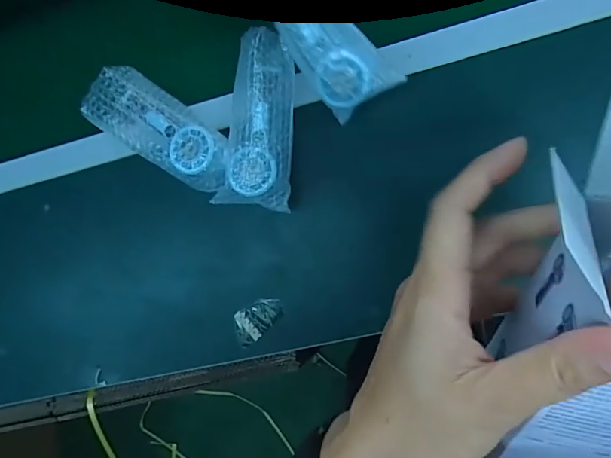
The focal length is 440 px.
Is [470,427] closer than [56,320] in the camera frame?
Yes

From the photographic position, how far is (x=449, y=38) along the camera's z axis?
1.797ft

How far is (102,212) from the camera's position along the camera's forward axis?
577 mm

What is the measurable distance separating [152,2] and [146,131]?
79.9cm

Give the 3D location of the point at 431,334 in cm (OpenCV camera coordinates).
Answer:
(5.0, 4.2, 17.5)

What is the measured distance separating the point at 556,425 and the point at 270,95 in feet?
1.312

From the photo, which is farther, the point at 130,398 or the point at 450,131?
the point at 130,398

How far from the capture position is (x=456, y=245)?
18.4 cm

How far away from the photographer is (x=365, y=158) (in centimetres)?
53.7

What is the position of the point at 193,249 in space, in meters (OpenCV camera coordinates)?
(-0.153, 0.028, 0.595)

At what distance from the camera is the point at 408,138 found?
20.61 inches

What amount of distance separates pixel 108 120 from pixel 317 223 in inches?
11.14

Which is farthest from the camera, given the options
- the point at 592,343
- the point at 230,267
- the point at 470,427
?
the point at 230,267

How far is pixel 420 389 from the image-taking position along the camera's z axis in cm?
17.5

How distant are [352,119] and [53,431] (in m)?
1.330

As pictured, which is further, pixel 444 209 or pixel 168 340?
pixel 168 340

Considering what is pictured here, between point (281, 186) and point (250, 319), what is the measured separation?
0.183 m

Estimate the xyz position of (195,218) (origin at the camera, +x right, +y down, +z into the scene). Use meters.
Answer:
(-0.145, -0.015, 0.577)

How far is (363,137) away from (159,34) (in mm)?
879

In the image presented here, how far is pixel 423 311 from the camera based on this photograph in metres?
0.179

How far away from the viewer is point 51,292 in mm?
647

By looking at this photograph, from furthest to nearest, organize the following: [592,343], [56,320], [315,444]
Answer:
[56,320], [315,444], [592,343]

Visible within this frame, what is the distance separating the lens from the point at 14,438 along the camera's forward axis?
121.2 centimetres
